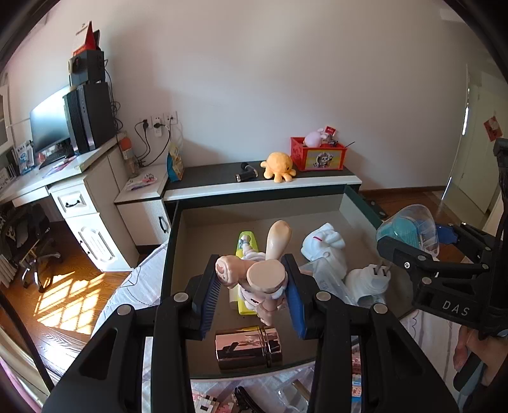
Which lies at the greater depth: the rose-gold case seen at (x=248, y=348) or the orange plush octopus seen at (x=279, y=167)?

orange plush octopus

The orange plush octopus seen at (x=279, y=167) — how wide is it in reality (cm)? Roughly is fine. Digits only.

17

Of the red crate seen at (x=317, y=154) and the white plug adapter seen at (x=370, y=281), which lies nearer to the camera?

white plug adapter

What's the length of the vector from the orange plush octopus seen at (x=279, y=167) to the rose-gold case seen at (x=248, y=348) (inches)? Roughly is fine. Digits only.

39

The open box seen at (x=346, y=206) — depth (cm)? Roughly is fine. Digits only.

31

